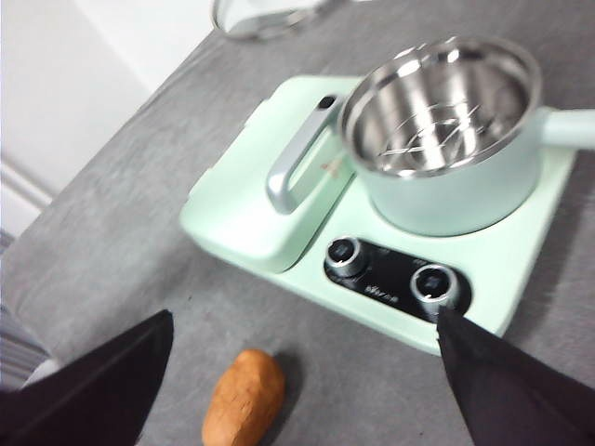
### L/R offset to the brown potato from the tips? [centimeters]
4.8 cm to the left.

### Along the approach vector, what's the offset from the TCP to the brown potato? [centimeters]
17.6 cm.

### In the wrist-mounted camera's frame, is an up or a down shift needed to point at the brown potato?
Down.

